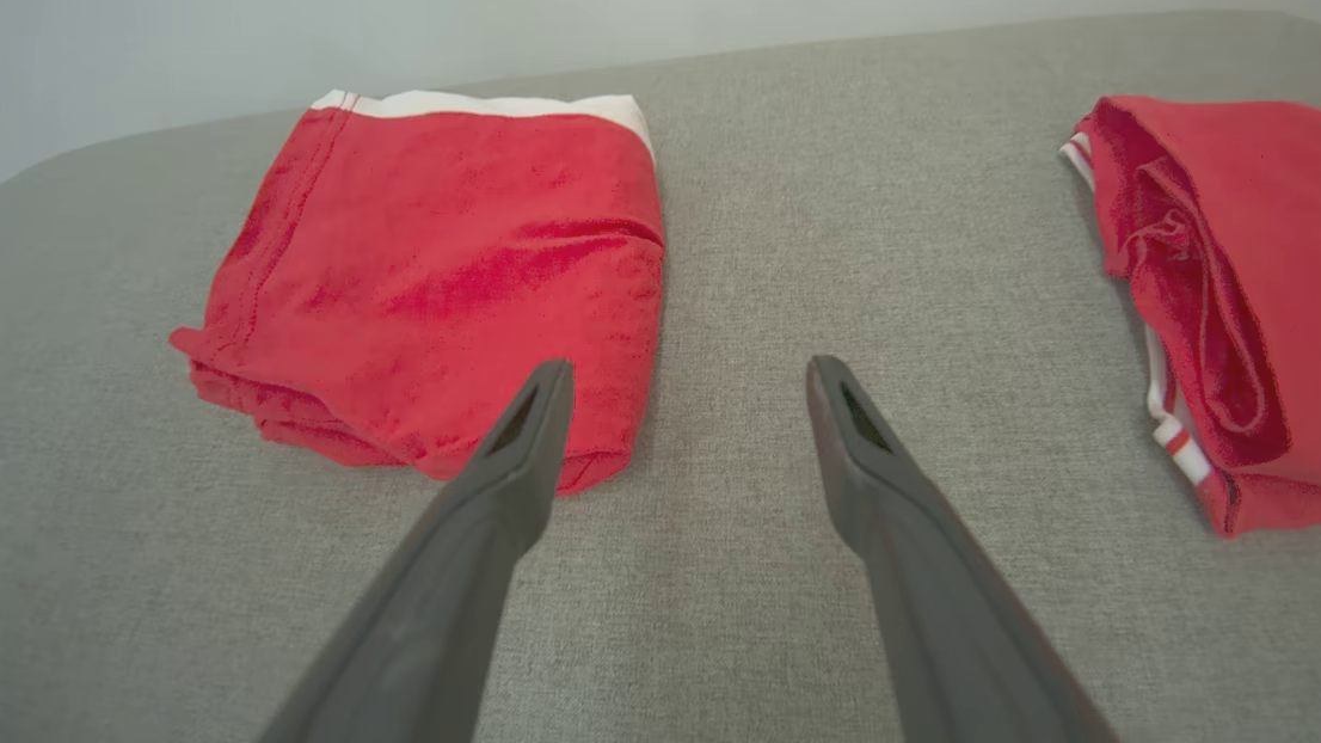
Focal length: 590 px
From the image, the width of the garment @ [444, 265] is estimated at 0.161 m.
